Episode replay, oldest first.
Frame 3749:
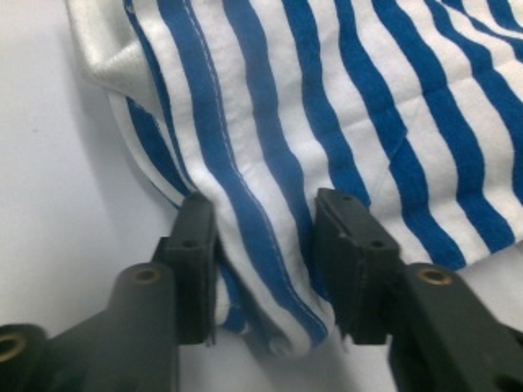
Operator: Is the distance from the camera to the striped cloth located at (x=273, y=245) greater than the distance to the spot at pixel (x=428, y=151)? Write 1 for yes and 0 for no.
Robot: 0
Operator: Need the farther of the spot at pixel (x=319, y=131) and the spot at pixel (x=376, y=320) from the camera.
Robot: The spot at pixel (x=319, y=131)
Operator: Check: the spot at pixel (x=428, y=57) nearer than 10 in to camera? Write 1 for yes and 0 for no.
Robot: 1
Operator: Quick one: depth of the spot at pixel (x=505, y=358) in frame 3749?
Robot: 2.0 in
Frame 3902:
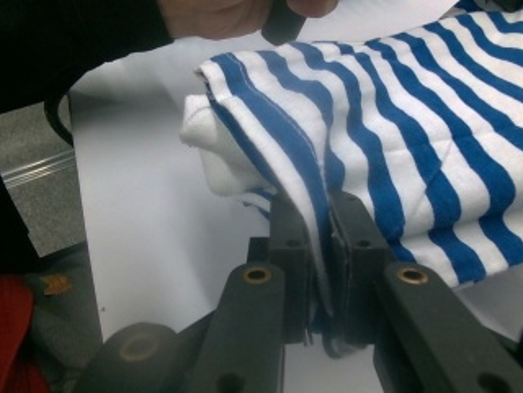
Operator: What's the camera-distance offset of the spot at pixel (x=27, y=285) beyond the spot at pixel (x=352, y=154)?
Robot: 7.1 in
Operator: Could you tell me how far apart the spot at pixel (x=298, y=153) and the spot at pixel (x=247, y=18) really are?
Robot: 5.9 in
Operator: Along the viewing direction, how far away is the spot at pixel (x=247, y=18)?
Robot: 8.6 in
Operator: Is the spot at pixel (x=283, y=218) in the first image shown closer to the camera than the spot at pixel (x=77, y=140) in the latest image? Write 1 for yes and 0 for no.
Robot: 1
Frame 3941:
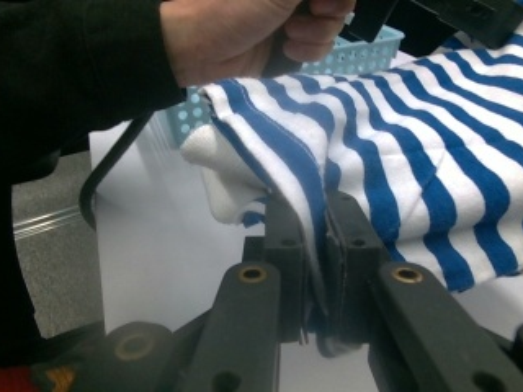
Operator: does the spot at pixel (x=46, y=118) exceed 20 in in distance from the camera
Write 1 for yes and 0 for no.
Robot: 0
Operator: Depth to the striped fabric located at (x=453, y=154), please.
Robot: 5.0 in
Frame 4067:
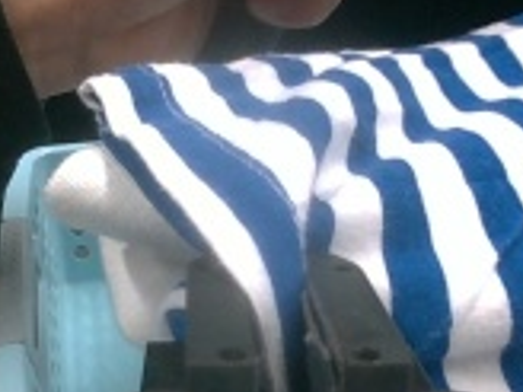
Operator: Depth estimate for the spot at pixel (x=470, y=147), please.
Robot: 6.2 in
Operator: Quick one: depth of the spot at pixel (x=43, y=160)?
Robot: 13.3 in
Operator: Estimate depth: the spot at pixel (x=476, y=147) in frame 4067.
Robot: 6.2 in
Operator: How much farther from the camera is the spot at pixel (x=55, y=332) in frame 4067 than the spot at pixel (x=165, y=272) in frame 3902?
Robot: 5.8 in
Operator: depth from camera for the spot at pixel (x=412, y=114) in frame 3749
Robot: 5.3 in
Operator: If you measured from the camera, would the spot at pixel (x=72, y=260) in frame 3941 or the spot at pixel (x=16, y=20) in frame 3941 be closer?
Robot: The spot at pixel (x=16, y=20) in frame 3941
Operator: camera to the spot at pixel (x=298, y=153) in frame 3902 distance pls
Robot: 4.1 in
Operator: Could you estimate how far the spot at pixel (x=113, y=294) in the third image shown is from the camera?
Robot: 9.9 in
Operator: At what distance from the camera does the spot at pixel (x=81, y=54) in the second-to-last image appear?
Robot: 8.4 in
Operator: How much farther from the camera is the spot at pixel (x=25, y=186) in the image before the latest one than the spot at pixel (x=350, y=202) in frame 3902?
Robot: 55.5 in
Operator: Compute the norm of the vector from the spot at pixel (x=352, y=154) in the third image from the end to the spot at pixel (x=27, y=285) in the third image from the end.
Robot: 11.9 in
